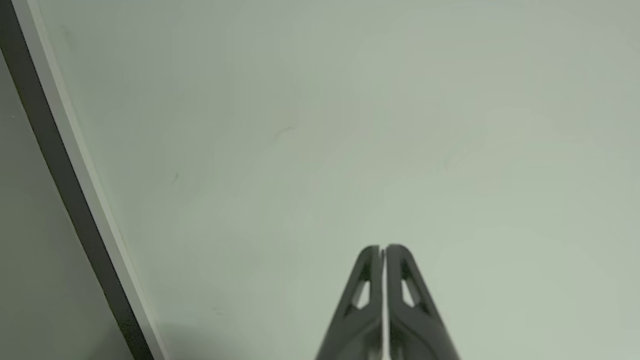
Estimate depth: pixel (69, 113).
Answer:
60.5 cm.
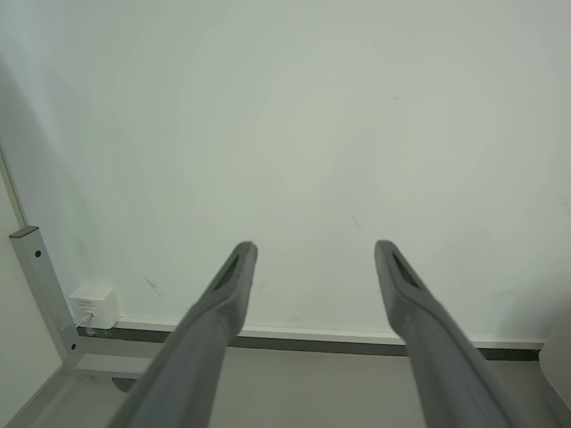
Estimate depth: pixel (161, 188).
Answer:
62.1 cm.
